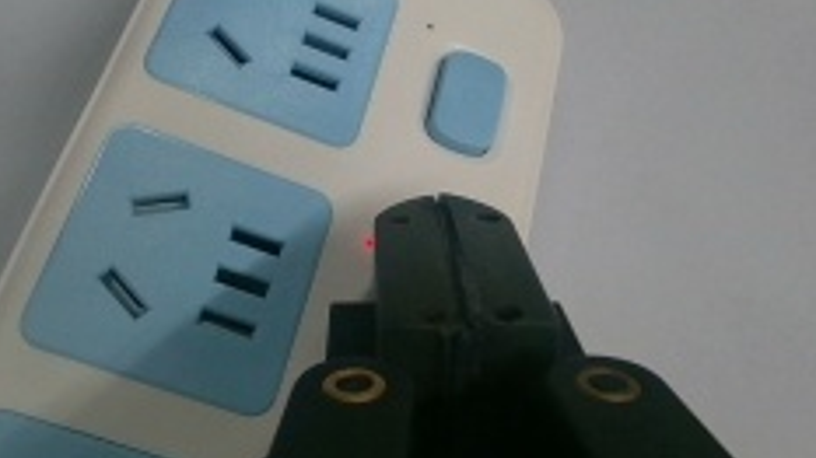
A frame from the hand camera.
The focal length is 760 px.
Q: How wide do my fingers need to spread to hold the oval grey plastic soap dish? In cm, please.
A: Oval grey plastic soap dish not visible.
Q: how wide the blue switch is? In cm, please.
A: Approximately 1.2 centimeters.
